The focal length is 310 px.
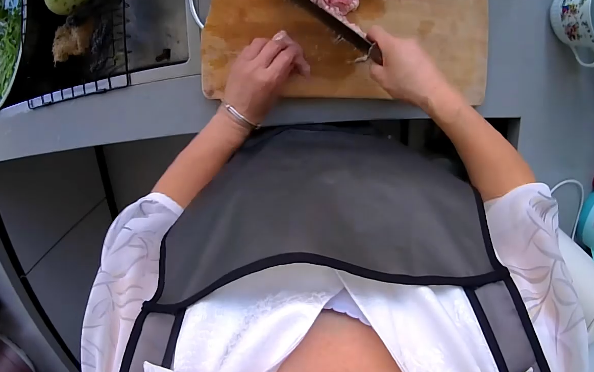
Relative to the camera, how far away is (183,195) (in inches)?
13.68

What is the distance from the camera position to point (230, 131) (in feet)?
1.235

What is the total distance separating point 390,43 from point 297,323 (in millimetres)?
304

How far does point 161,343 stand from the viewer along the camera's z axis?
17.5cm

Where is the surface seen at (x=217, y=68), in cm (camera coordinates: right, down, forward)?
(-11.3, -16.6, 41.5)

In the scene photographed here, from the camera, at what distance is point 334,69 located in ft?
1.384

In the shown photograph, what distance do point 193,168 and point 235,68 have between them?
0.134m

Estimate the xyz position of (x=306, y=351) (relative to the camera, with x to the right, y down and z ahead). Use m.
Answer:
(0.006, 0.100, 0.170)

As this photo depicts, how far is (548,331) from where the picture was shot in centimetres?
15.4

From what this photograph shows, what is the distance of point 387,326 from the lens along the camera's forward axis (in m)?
0.166

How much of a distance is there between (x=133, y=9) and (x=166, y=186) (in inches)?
21.04

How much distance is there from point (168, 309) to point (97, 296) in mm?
76

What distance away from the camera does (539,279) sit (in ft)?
0.620

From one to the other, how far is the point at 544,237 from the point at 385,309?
154mm

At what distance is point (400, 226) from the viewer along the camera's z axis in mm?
210

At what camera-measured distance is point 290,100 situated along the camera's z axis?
455 mm

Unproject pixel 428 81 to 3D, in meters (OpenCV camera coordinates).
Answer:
(0.140, -0.110, 0.299)
